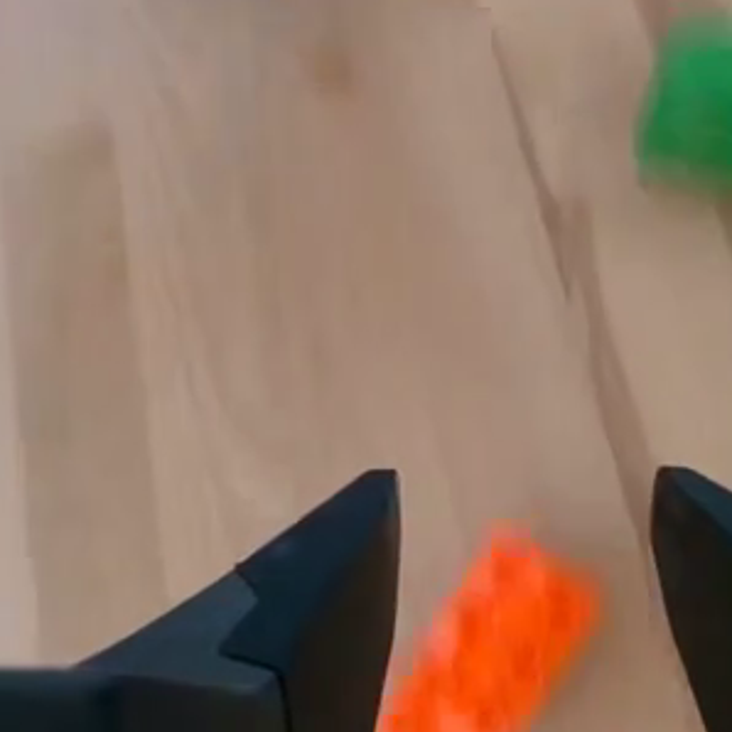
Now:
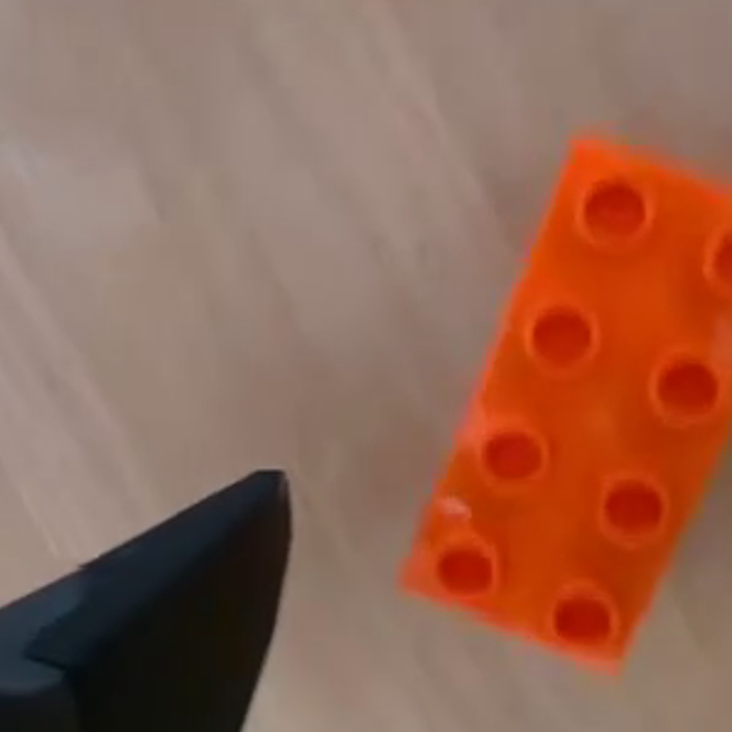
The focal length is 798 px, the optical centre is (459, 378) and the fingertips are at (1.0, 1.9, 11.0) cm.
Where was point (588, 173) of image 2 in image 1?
[496, 557]
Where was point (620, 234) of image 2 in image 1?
[506, 584]
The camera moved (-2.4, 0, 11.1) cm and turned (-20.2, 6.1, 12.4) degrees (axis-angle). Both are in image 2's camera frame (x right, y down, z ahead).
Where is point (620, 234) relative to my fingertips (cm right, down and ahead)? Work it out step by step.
In image 1: (506, 584)
Lens distortion: small
With the camera's turn undone = (506, 584) rotated by (20.2, -6.1, -12.4) degrees = (432, 294)
Disparity in x = 432 - 620 = -188 px
Pixels from centre = 432 - 459 = -27 px
Depth = (focal length * move right - pixels from centre * move ahead) / disparity = (798 * (-2.4) - (-27) * 11.1) / (-188) = (-1915.2 - (-299.7)) / (-188) = -1615.5 / (-188) = 8.6 cm
Right of the camera = (x - centre x) * depth / focal length = (620 - 459) * 8.6 / 798 = 1.7 cm
Down from the camera = (y - centre y) * depth / focal length = (234 - 378) * 8.6 / 798 = -1.6 cm
Offset = (right, down, depth) - fingertips = (1.7, -1.6, 8.6) - (1.0, 1.9, 11.0) = (0.7, -3.5, -2.4) cm
Would closing now pinch that exact spot? no
